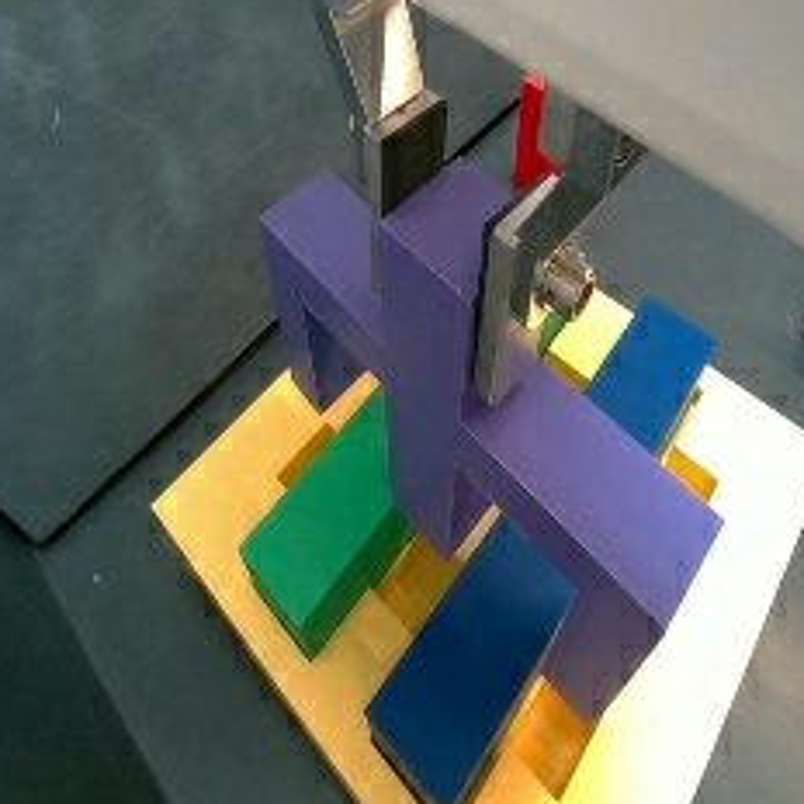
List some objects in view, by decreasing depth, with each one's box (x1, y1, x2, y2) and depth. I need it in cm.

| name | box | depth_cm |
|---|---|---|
| red plastic part | [513, 73, 561, 191] | 43.2 |
| blue block | [586, 298, 714, 454] | 24.4 |
| green block | [243, 392, 412, 658] | 21.1 |

